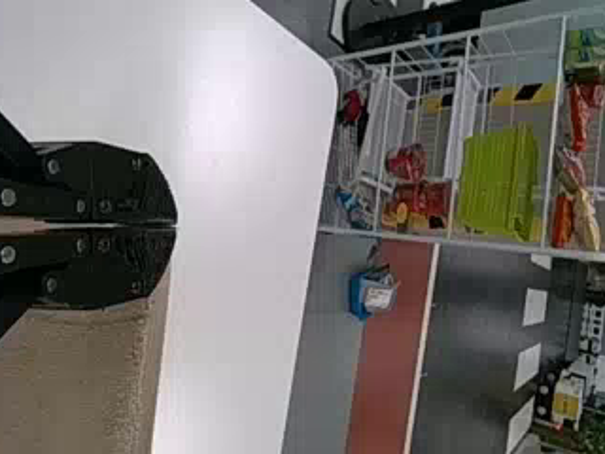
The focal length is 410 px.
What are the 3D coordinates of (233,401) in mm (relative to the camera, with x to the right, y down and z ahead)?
(-72, 184, 431)

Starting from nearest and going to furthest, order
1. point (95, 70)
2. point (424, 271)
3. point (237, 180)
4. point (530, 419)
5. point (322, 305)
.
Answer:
point (95, 70) < point (237, 180) < point (322, 305) < point (424, 271) < point (530, 419)

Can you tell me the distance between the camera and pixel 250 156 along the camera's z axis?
41.9cm

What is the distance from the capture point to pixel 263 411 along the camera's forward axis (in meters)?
0.47

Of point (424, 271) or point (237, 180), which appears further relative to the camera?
point (424, 271)

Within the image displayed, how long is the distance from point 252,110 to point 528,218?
1.22 metres

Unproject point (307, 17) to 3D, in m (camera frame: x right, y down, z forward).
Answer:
(0.020, -0.845, 1.644)

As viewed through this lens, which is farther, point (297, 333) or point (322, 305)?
point (322, 305)

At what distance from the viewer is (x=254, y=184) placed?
0.43m

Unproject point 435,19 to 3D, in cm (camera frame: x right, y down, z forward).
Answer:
(56.9, -88.5, 171.9)

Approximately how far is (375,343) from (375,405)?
1.362 feet

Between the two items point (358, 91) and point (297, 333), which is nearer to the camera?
point (297, 333)

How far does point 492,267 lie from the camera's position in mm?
4160

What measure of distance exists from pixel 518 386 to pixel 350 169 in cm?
547.7

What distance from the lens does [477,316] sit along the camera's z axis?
385.4 cm

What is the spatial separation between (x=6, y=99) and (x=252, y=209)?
0.735ft

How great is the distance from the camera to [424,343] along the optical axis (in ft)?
9.36

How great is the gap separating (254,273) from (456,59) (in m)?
1.67

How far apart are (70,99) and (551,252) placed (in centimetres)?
120.5

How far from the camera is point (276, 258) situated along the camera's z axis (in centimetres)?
46.3

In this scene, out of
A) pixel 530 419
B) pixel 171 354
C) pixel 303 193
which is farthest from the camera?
pixel 530 419

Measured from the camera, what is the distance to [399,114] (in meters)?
2.16

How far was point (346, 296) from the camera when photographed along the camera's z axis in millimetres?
2079
